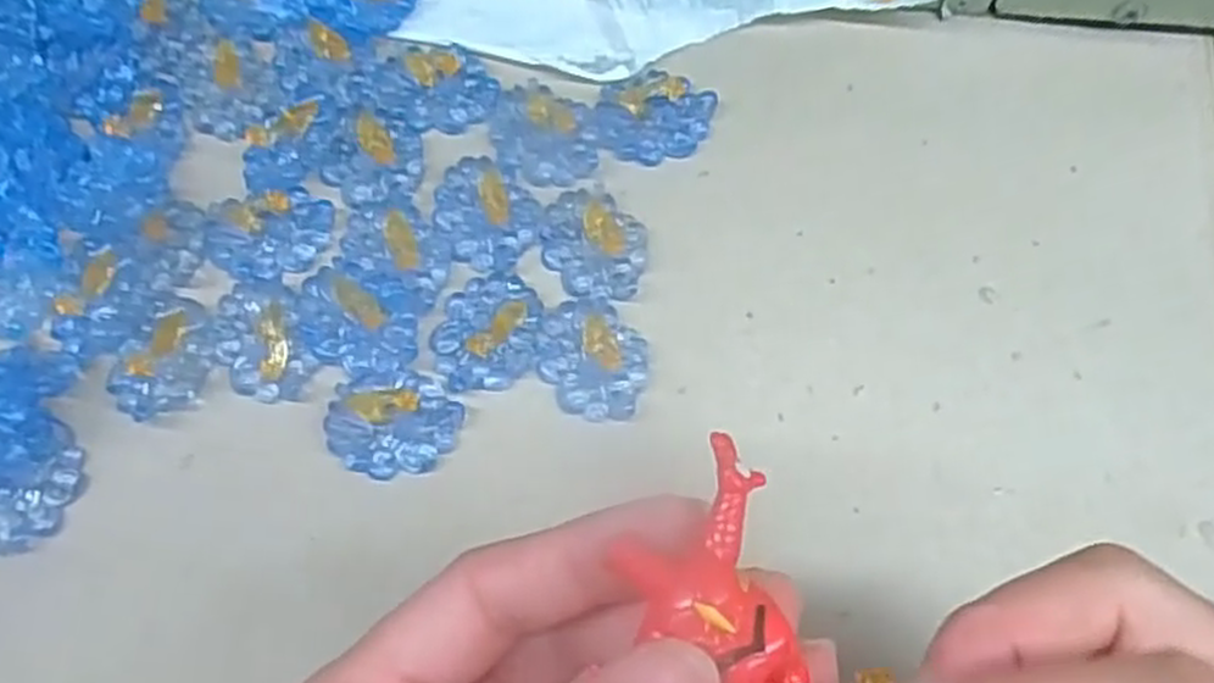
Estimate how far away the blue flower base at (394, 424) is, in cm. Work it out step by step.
Endpoints: (324, 419), (465, 419)
Real size ≈ 4.1 cm
Size in pixels = 465 − 324 = 141 px
Focal length ≈ 950 px
Distance from the camera = focal length × real size ÷ size in pixels = 950 × 4.1 ÷ 141 = 27.6 cm
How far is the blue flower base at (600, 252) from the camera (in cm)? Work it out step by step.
Endpoints: (585, 190), (585, 297)
Real size ≈ 3.3 cm
Size in pixels = 297 − 190 = 107 px
Distance from the camera = focal length × real size ÷ size in pixels = 950 × 3.3 ÷ 107 = 29.3 cm
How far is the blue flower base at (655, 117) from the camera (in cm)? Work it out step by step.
Endpoints: (593, 112), (714, 112)
Real size ≈ 4.0 cm
Size in pixels = 714 − 593 = 121 px
Distance from the camera = focal length × real size ÷ size in pixels = 950 × 4.0 ÷ 121 = 31.4 cm
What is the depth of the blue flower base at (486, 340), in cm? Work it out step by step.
Endpoints: (491, 274), (491, 390)
Real size ≈ 3.5 cm
Size in pixels = 390 − 274 = 116 px
Distance from the camera = focal length × real size ÷ size in pixels = 950 × 3.5 ÷ 116 = 28.7 cm
